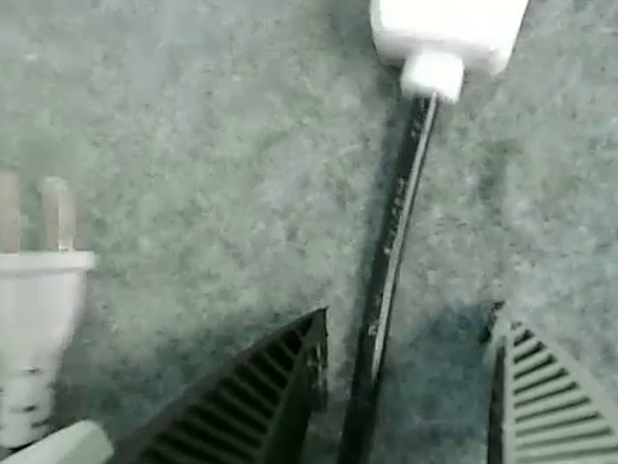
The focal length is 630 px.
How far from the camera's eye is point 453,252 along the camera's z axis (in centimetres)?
12.2

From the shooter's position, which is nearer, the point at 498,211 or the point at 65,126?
the point at 498,211

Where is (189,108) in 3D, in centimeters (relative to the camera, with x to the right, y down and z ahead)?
(-2.5, -2.6, 13.7)

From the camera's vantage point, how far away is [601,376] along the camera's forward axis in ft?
0.376

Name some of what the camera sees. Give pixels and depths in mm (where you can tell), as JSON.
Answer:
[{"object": "black cable", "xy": [390, 224]}, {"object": "loose plug", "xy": [25, 302], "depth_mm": 124}]

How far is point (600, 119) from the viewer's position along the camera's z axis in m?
0.120

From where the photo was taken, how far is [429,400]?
0.394ft

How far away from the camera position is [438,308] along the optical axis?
0.121 meters

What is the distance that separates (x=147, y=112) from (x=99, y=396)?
6.0 cm

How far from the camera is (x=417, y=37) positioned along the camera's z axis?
0.119m

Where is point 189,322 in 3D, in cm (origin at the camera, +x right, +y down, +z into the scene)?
(-2.4, 1.8, 13.1)

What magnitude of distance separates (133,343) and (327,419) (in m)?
0.043

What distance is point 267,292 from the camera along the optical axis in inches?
5.05

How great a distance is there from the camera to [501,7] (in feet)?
0.379

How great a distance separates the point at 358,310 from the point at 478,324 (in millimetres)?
24

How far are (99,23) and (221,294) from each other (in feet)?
0.218

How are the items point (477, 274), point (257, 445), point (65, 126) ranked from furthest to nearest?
point (65, 126), point (477, 274), point (257, 445)
